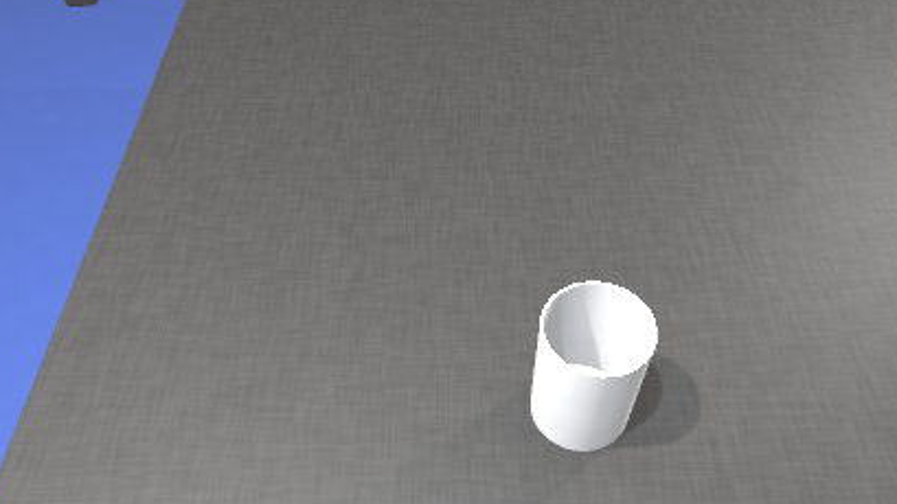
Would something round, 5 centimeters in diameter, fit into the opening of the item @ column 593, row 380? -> Yes
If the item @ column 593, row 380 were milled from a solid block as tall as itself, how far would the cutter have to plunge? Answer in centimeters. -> 12 centimeters
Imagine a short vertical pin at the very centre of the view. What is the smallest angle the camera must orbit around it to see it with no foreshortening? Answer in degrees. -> 50 degrees
